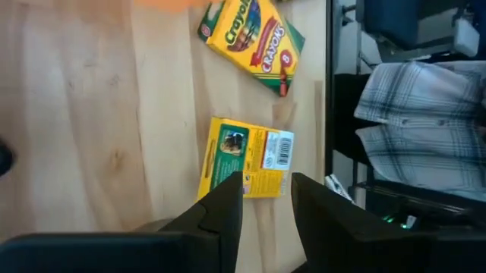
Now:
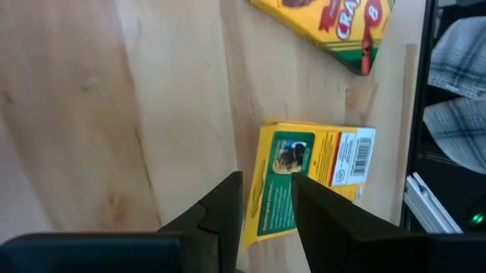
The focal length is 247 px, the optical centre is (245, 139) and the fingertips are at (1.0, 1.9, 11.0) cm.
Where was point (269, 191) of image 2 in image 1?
[218, 163]
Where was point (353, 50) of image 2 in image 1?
[273, 79]
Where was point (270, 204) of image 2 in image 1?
[218, 172]
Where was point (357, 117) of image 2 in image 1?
[282, 124]
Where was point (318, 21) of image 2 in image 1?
[249, 60]
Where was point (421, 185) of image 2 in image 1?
[336, 183]
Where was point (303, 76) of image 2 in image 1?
[242, 93]
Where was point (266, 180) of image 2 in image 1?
[216, 155]
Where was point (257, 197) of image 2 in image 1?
[210, 165]
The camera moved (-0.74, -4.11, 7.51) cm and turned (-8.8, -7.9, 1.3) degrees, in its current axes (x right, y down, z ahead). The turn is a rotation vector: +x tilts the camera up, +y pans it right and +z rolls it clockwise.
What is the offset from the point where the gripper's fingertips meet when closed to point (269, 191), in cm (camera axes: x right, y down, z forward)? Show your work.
In image 1: (218, 163)
Lens distortion: small
With the camera's turn undone = (218, 163) rotated by (8.8, 7.9, -1.3) degrees = (252, 125)
Parallax in y = 125 − 191 = -66 px
Pixels from centre = 125 − 139 = -14 px
Depth = (focal length × move down − pixels from centre × move ahead) ÷ parallax = (247 × (-4.11) − (-14) × 7.51) ÷ (-66) = (-1015.17 − (-105.14)) ÷ (-66) = -910.03 ÷ (-66) = 13.8 cm
Right of the camera = (x − centre x) × depth ÷ focal length = (269 − 245) × 13.8 ÷ 247 = 1.3 cm
Down from the camera = (y − centre y) × depth ÷ focal length = (191 − 139) × 13.8 ÷ 247 = 2.9 cm
From the fingertips = (right, down, depth) − fingertips = (1.3, 2.9, 13.8) − (1.0, 1.9, 11.0) = (0.3, 1.0, 2.8) cm
Is that point where the fingertips would close? no
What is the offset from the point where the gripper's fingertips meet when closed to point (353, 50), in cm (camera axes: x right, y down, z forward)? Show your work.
In image 1: (273, 79)
Lens distortion: small
With the camera's turn undone = (273, 79) rotated by (8.8, 7.9, -1.3) degrees = (309, 34)
Parallax in x = 309 − 353 = -44 px
Pixels from centre = 309 − 245 = 64 px
Depth = (focal length × move right − pixels from centre × move ahead) ÷ parallax = (247 × (-0.74) − 64 × 7.51) ÷ (-44) = (-182.78 − 480.64) ÷ (-44) = -663.42 ÷ (-44) = 15.1 cm
Right of the camera = (x − centre x) × depth ÷ focal length = (353 − 245) × 15.1 ÷ 247 = 6.6 cm
Down from the camera = (y − centre y) × depth ÷ focal length = (50 − 139) × 15.1 ÷ 247 = -5.4 cm
From the fingertips = (right, down, depth) − fingertips = (6.6, -5.4, 15.1) − (1.0, 1.9, 11.0) = (5.6, -7.3, 4.1) cm
Is that point where the fingertips would close? no
